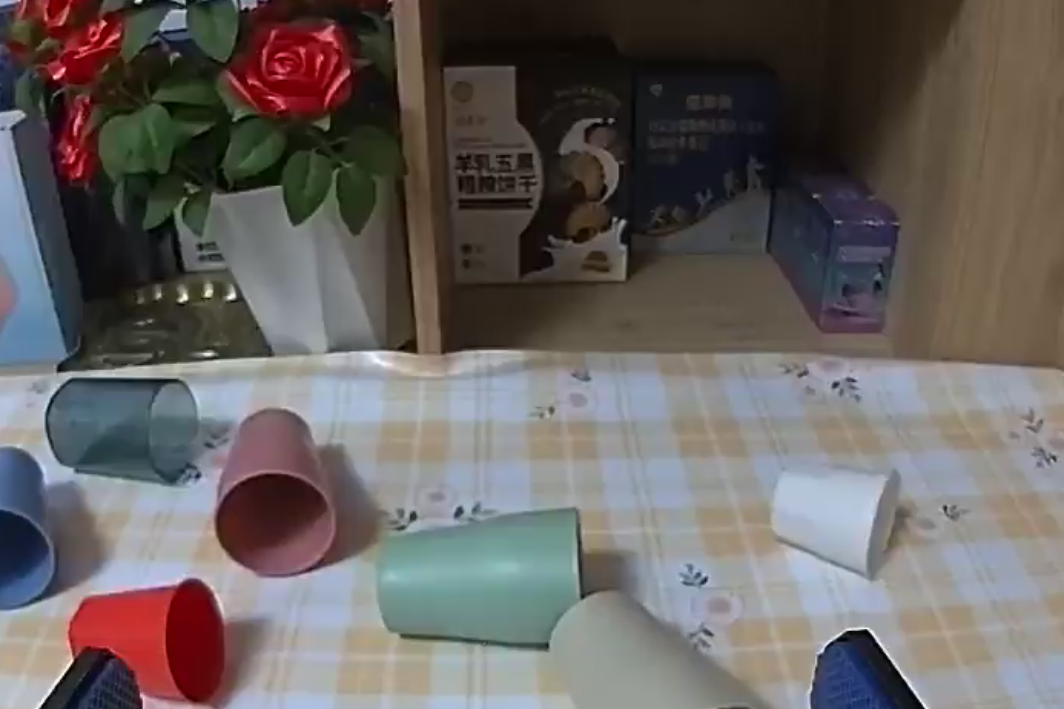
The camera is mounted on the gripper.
Operator: A hand sweeping in sideways from the left side of the frame would come level with which one first, the green cup at x=484, y=576 or the red cup at x=155, y=639?
A) the red cup
B) the green cup
Robot: A
Operator: After a horizontal flip of the picture, which one should I tell a viewer is the rightmost, the blue cup at x=0, y=530 or the green cup at x=484, y=576?
A) the blue cup
B) the green cup
Robot: A
Operator: Which side of the blue cup at x=0, y=530 do I nudge, right or left, so it ends up farther from the middle of the image?
A) left
B) right
Robot: B
Operator: Would the red cup at x=155, y=639 have to move leftward in the picture to reach its centre?
A) no
B) yes
Robot: A
Operator: The white cup at x=837, y=517 lands on which side, left or right, if the image is flipped side-to-side?
A) right
B) left
Robot: B
